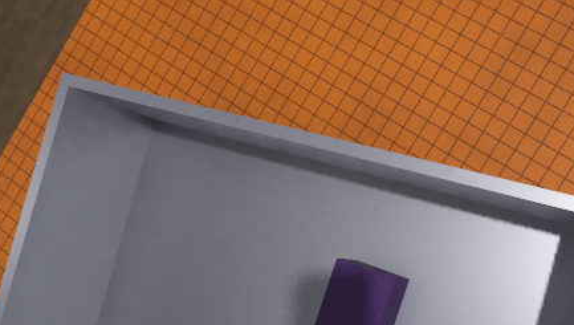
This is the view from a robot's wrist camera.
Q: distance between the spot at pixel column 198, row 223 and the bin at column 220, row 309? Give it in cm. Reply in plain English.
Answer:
Straight line: 5.3 cm.
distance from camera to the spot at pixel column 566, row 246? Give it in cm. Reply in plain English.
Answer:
Estimated at 32.8 cm.
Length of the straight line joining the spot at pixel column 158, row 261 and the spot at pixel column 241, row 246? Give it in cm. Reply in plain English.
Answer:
It comes to 5.6 cm.
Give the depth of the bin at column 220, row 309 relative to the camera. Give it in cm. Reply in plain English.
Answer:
It's 39.8 cm away.
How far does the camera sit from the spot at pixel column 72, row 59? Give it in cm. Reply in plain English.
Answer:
47.2 cm from the camera.
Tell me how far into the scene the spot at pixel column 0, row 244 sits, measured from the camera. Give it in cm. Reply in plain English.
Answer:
Close to 47.1 cm.
